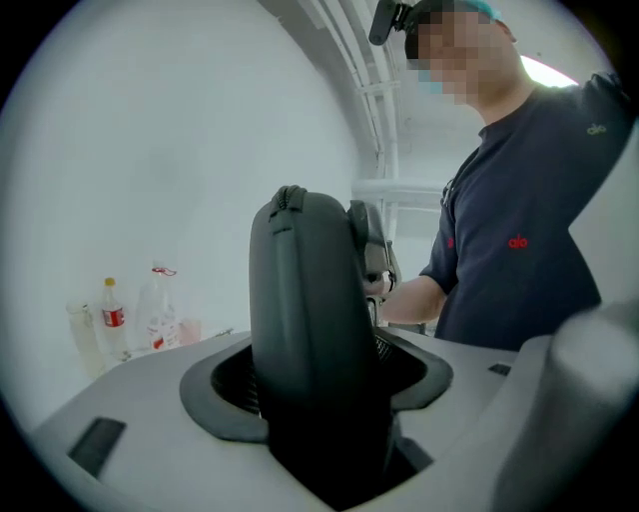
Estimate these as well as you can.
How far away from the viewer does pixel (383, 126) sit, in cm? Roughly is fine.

approx. 146 centimeters

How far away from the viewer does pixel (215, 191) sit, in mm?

approx. 468 millimeters

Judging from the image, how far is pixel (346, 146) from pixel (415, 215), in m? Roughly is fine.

approx. 1.37 meters

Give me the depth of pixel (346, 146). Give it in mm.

approx. 1534 millimeters

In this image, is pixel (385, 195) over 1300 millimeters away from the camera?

yes

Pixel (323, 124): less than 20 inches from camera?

no

